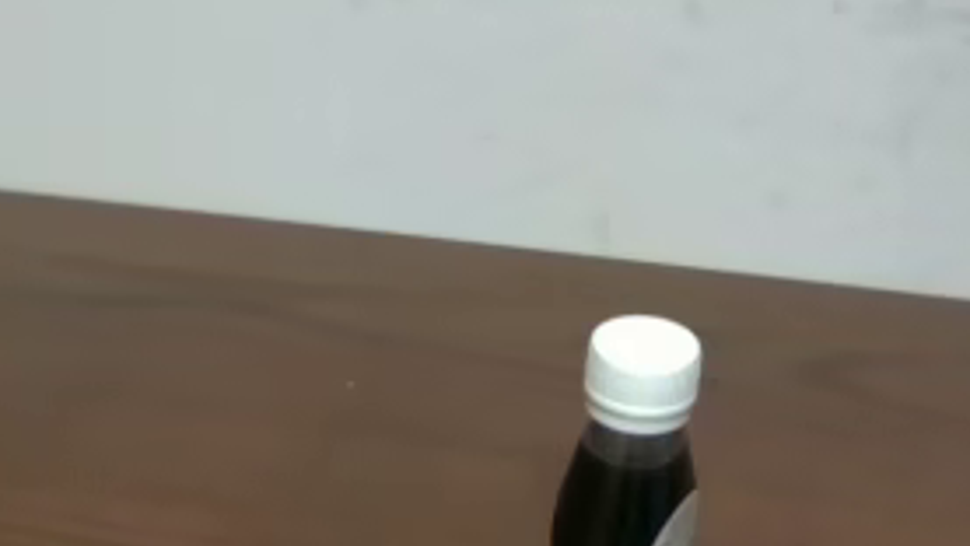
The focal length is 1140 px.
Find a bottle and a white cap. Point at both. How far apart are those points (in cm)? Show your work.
Bottle: pixel (625, 512), depth ≈ 30.9 cm
White cap: pixel (642, 369), depth ≈ 29.1 cm
Difference across the image ≈ 3.8 cm
Depth difference = 30.9 − 29.1 = 1.8 cm
Straight-line distance = √(difference across the image² + depth difference²) = √(3.8² + 1.8²) = 4.2 cm
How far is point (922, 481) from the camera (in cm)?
45.0
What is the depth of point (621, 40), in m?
0.565
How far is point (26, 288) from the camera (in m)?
0.568
